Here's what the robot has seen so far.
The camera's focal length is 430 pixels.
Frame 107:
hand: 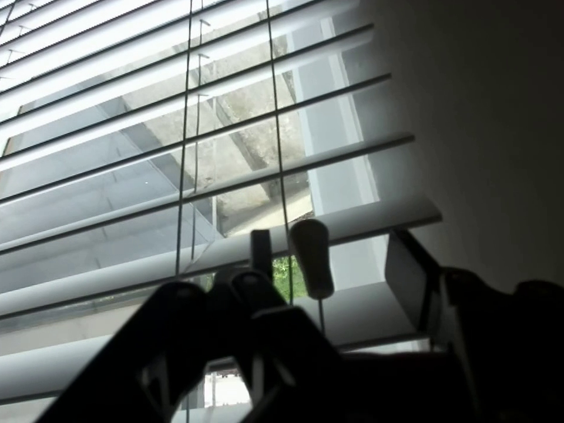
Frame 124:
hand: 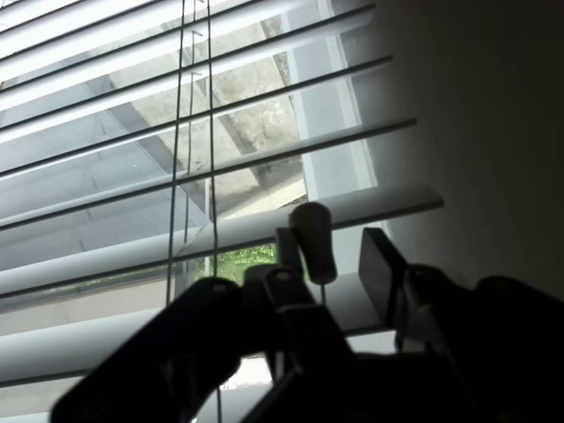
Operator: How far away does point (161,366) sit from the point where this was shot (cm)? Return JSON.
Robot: {"value_cm": 8.8}
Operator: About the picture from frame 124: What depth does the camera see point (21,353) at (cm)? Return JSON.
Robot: {"value_cm": 21.6}
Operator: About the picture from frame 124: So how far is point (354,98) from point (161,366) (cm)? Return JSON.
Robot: {"value_cm": 22.6}
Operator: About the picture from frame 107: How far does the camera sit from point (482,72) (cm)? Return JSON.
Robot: {"value_cm": 26.5}
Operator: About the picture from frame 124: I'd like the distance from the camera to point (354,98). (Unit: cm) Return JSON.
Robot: {"value_cm": 27.6}
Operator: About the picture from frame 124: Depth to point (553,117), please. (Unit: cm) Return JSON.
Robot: {"value_cm": 23.3}
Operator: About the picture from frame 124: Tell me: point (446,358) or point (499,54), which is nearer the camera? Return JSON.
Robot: {"value": "point (446,358)"}
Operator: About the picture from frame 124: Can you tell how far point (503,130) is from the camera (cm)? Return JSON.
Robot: {"value_cm": 23.4}
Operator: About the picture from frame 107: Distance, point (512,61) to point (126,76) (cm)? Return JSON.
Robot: {"value_cm": 26.5}
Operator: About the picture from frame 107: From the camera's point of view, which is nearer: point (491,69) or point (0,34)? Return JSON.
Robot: {"value": "point (491,69)"}
